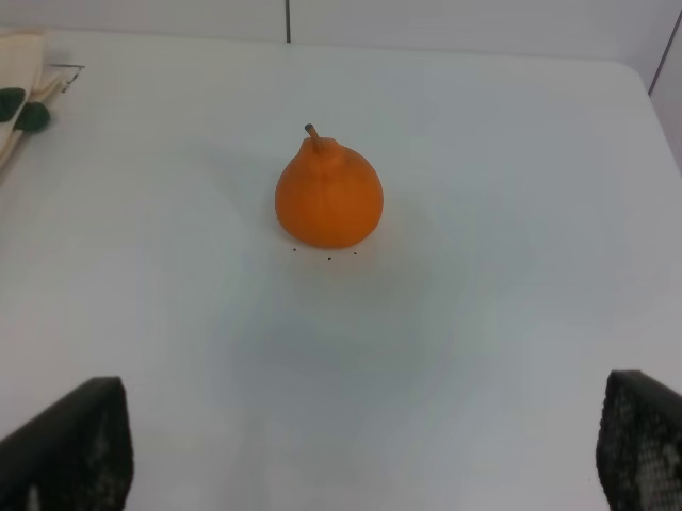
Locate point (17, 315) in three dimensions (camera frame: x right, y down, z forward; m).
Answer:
(-0.227, 0.041, 0.458)

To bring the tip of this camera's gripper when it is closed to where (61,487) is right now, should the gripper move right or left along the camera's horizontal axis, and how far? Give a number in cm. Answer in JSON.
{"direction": "left", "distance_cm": 4.3}

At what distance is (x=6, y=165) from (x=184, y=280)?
21.4 cm

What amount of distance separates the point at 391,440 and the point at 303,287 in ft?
0.44

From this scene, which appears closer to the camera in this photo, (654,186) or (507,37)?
(654,186)

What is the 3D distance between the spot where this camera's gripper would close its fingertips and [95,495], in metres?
0.05

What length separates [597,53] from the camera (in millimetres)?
697

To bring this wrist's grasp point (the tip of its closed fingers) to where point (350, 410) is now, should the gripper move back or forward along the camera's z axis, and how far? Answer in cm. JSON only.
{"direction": "forward", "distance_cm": 29.1}

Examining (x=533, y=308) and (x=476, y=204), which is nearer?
(x=533, y=308)

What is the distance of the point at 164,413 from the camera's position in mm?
408

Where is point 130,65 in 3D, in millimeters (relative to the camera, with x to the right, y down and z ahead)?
(-218, -196, 670)

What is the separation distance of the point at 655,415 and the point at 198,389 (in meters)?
0.35

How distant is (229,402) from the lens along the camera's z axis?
1.358 ft

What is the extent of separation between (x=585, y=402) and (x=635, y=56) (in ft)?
1.45

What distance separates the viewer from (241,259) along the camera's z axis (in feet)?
1.63

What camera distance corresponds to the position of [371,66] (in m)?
0.68

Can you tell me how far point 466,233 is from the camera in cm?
51.6

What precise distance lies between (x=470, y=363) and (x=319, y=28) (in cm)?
42.5

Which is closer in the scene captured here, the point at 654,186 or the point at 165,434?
the point at 165,434

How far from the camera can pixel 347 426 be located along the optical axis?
0.40 meters

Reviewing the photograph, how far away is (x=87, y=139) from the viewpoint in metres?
0.59

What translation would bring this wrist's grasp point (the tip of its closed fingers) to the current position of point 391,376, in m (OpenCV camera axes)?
(0.029, 0.049, 0.308)

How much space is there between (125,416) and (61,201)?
18.27 inches

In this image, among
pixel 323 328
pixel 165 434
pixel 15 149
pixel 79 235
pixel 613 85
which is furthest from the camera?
pixel 613 85

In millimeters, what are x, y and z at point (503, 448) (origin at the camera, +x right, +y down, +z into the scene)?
(97, 116, 396)

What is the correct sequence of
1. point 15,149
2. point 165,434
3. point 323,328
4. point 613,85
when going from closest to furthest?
point 165,434, point 323,328, point 15,149, point 613,85

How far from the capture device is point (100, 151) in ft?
1.90
